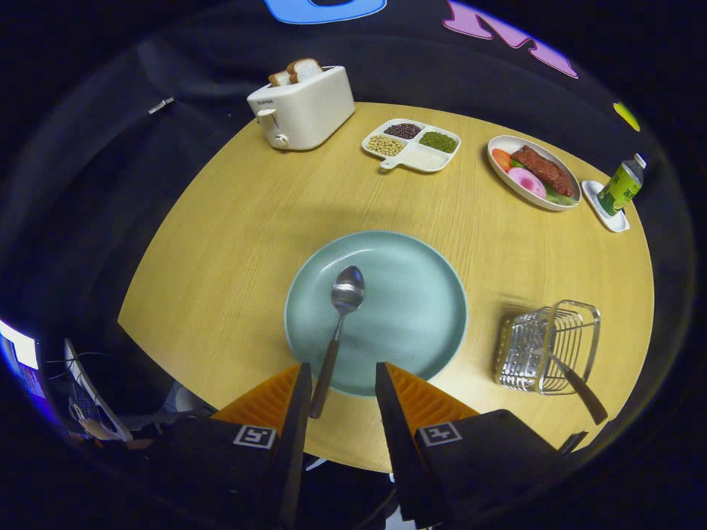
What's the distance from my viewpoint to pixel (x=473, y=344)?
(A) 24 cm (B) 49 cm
A
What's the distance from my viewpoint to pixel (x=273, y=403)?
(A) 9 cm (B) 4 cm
A
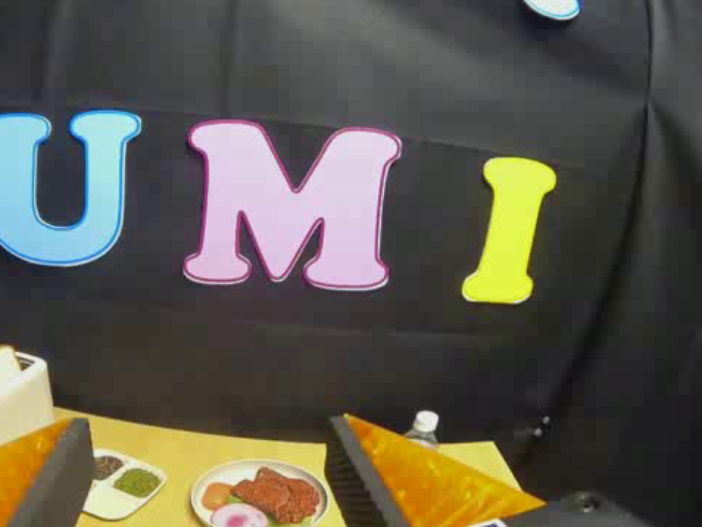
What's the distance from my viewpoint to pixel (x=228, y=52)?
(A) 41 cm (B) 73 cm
B
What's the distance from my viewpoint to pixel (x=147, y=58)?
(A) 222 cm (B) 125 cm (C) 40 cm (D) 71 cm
D
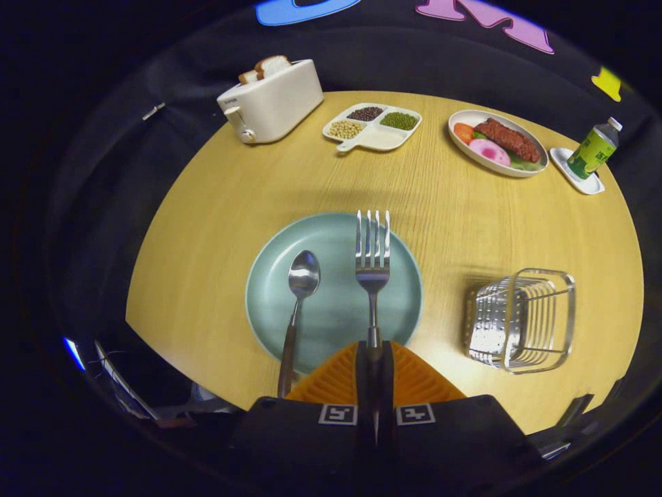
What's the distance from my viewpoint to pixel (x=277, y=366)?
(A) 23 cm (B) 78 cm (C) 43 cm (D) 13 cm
A
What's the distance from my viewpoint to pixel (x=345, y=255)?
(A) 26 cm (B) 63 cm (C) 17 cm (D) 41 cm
A
